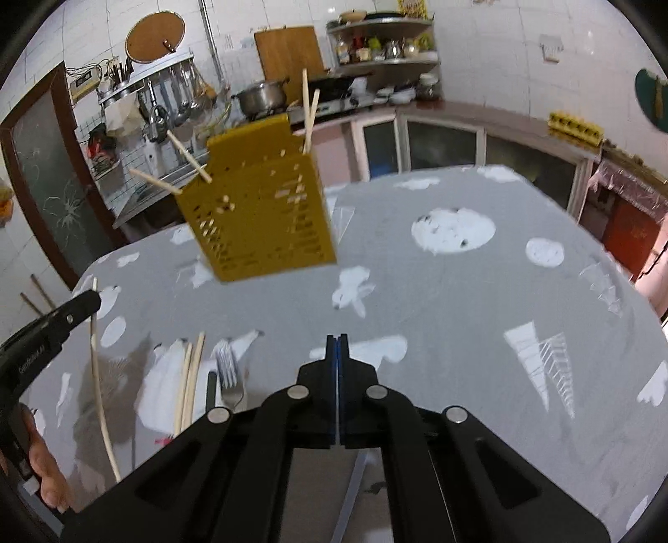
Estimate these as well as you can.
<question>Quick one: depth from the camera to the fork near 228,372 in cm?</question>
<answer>20.6 centimetres</answer>
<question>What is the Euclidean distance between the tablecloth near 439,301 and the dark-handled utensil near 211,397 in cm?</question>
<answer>22.3 centimetres</answer>
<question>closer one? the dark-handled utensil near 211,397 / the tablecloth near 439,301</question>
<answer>the dark-handled utensil</answer>
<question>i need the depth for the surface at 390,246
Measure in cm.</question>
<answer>29.2 centimetres</answer>
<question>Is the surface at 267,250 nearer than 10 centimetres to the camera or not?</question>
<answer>no</answer>
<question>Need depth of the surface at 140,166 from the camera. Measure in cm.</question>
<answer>108.3 centimetres</answer>
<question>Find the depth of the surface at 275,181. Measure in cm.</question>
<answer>22.7 centimetres</answer>
